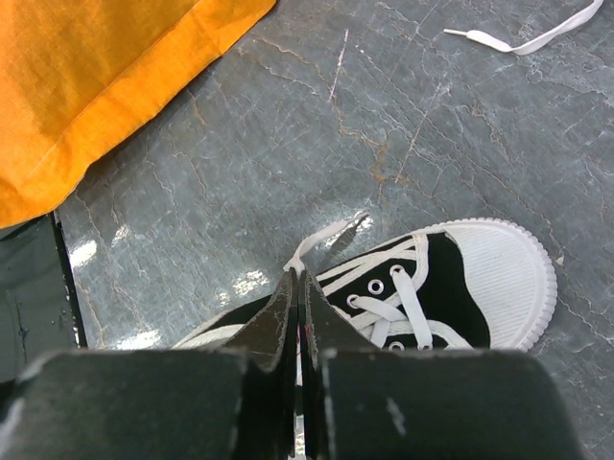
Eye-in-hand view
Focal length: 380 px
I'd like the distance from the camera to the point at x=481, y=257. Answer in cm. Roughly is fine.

21

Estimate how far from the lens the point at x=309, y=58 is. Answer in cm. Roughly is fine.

32

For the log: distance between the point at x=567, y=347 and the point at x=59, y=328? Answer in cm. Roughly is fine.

41

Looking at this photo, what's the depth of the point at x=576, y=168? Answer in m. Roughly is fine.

0.24

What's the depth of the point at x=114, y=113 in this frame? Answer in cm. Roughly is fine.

34

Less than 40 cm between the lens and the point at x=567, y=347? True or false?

True.

